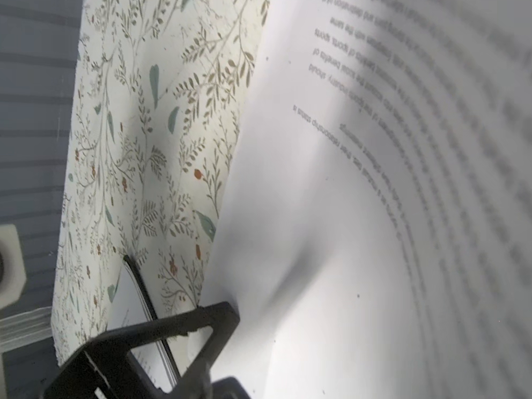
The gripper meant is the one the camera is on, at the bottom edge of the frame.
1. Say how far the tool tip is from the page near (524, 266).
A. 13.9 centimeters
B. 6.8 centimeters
B.
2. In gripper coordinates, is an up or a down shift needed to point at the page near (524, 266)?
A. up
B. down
A.
